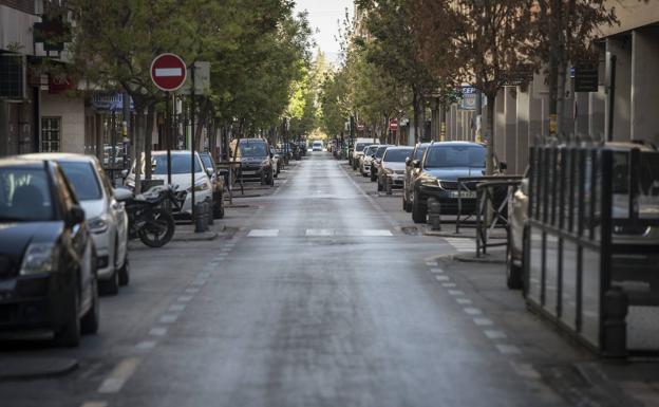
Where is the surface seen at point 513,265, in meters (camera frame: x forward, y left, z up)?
(18.78, -2.10, -0.71)

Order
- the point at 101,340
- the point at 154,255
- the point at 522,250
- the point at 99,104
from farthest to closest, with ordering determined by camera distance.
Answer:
the point at 99,104 → the point at 154,255 → the point at 522,250 → the point at 101,340

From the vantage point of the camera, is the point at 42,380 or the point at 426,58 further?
the point at 426,58

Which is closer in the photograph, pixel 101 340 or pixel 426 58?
pixel 101 340

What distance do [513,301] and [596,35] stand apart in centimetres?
2583

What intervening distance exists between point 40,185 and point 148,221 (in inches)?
512

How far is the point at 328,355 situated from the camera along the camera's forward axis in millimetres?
12562

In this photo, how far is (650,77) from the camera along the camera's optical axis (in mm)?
39250

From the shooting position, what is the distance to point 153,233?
1053 inches

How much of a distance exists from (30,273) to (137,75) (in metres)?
20.5

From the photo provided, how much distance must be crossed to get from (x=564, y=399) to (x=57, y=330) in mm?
4381

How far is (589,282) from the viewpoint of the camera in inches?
495

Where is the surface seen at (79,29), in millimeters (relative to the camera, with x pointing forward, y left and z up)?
(33469, 5066, 3534)

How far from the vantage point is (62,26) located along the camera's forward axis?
115 feet

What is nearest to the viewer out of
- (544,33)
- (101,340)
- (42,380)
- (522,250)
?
(42,380)

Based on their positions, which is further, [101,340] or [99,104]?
[99,104]

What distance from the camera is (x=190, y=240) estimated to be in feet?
94.5

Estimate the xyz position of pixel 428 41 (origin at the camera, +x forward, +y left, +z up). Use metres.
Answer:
(32.84, -1.97, 3.22)

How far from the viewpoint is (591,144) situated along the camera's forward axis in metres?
13.1

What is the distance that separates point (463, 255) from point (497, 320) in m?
8.74

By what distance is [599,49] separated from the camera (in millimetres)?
44875

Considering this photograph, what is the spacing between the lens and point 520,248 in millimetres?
18203

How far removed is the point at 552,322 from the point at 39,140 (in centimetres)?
3603
